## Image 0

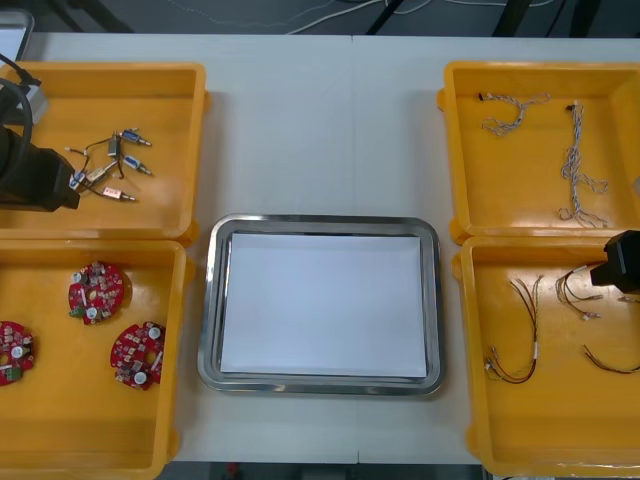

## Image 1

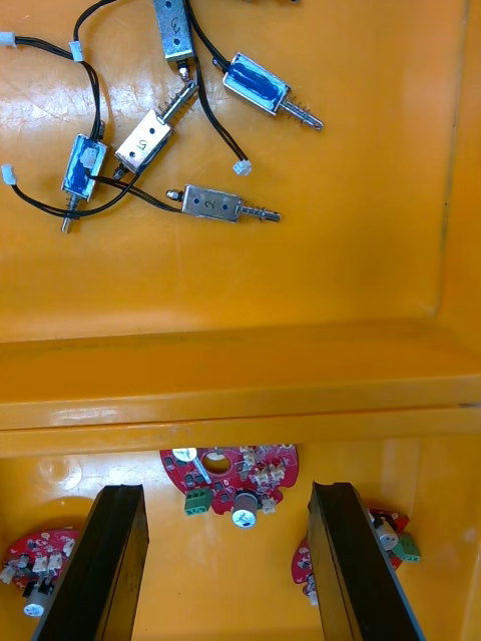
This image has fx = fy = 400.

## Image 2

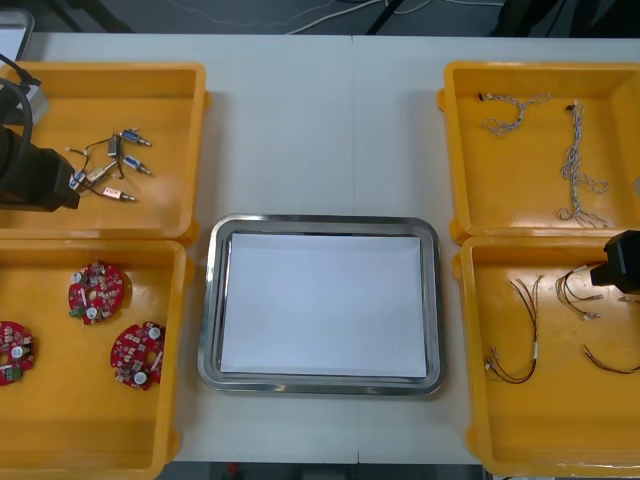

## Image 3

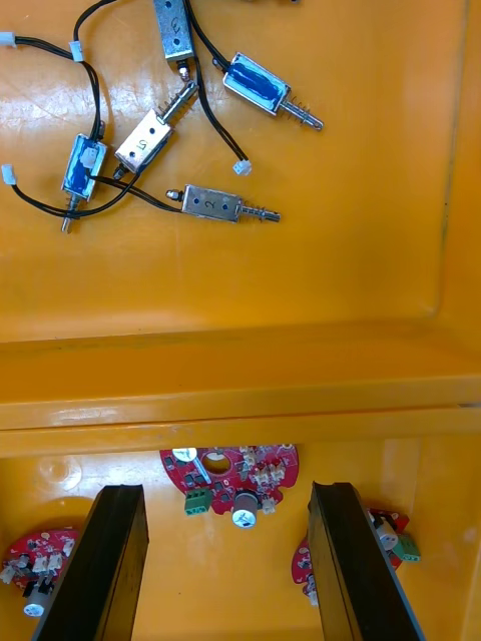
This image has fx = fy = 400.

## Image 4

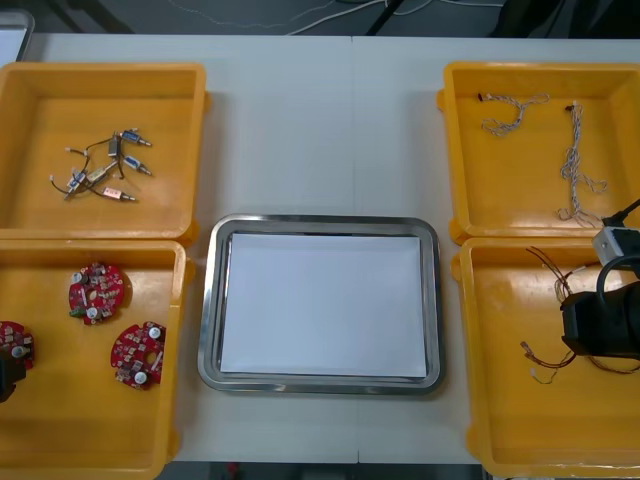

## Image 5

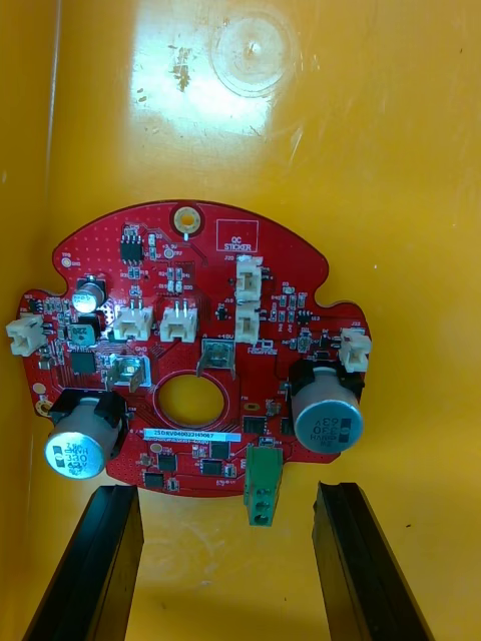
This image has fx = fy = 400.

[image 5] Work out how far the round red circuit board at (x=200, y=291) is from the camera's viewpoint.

The depth at the round red circuit board at (x=200, y=291) is 9.5 centimetres.

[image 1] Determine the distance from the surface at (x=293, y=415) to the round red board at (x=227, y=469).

A straight line from the surface at (x=293, y=415) to the round red board at (x=227, y=469) would be 10.2 centimetres long.

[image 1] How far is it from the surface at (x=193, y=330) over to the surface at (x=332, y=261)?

distance from the surface at (x=193, y=330) to the surface at (x=332, y=261) is roughly 9.1 centimetres

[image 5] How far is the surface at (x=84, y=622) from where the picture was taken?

The z-distance from the camera to the surface at (x=84, y=622) is 6.7 centimetres.

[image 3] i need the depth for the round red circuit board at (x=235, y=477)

The camera sees the round red circuit board at (x=235, y=477) at a depth of 26.2 centimetres.

